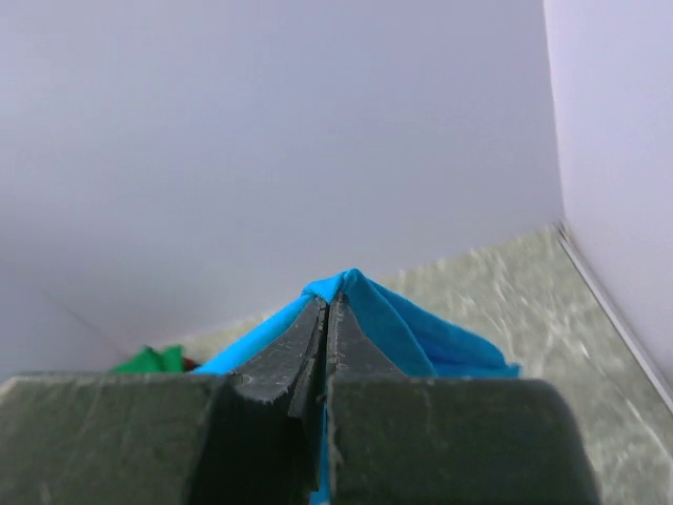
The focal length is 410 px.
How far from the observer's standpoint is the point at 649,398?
0.581m

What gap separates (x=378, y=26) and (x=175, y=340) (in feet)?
2.987

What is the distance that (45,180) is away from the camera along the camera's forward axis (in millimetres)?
794

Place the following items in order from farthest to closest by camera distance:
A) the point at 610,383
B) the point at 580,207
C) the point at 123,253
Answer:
the point at 123,253 > the point at 580,207 > the point at 610,383

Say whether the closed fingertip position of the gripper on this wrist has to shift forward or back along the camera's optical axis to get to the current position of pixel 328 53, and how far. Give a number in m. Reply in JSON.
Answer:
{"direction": "forward", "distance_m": 0.503}

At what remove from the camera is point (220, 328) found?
106.7 centimetres

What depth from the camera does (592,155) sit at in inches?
24.39

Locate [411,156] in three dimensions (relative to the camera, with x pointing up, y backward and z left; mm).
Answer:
(175, -770, -125)

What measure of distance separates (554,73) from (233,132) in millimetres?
545

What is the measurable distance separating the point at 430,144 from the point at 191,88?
0.424m

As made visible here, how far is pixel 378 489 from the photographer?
0.095 ft

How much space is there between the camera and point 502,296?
0.798 metres

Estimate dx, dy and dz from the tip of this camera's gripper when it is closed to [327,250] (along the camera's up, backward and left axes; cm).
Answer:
(1.7, -76.8, 3.2)

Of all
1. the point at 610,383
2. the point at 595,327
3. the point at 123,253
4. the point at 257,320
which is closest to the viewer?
the point at 610,383

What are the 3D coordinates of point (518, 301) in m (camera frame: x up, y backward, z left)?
(-0.096, -0.774, -0.327)

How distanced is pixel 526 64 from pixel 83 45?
2.308 ft

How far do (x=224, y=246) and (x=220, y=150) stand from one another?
0.231 m

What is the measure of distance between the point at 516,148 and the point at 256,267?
597mm

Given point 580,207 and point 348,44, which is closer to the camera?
point 348,44

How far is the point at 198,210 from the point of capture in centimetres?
84.4

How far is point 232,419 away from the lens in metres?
0.039

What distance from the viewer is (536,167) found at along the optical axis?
0.788m

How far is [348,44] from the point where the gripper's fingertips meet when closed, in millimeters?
601

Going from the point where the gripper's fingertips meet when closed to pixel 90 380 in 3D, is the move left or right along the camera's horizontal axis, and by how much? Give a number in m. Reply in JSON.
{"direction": "left", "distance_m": 0.016}

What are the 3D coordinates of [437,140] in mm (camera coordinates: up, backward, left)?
(199, -750, -169)

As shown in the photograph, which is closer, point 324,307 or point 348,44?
point 324,307

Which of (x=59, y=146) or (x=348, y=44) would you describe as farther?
(x=59, y=146)
